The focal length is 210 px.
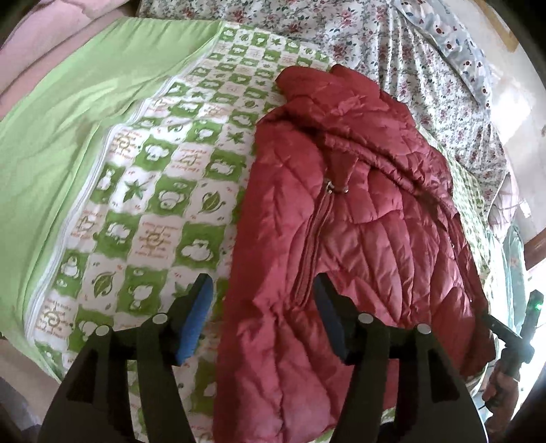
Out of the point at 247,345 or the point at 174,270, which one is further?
the point at 174,270

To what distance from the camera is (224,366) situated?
0.099 meters

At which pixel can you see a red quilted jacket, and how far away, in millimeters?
(358, 238), 209 millimeters

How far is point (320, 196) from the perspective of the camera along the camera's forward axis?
8.51 inches

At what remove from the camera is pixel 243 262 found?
14.5 centimetres

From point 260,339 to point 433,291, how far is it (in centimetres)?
27.7

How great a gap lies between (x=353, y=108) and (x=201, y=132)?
220mm

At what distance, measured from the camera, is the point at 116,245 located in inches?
5.97

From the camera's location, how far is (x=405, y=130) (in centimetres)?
28.0

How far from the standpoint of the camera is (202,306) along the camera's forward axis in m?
0.090

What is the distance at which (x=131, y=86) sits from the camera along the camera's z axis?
9.28 inches

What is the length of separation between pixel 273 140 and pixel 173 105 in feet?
0.491

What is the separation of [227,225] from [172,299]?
83mm

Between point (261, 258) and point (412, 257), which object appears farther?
point (412, 257)

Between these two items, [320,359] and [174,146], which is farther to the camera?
[174,146]

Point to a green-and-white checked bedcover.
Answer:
[153, 211]

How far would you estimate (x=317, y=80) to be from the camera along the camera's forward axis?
0.264 meters

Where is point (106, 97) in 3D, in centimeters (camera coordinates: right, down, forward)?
(-24.0, -19.2, 21.1)

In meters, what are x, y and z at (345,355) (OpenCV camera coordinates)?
(0.029, 0.048, 0.060)
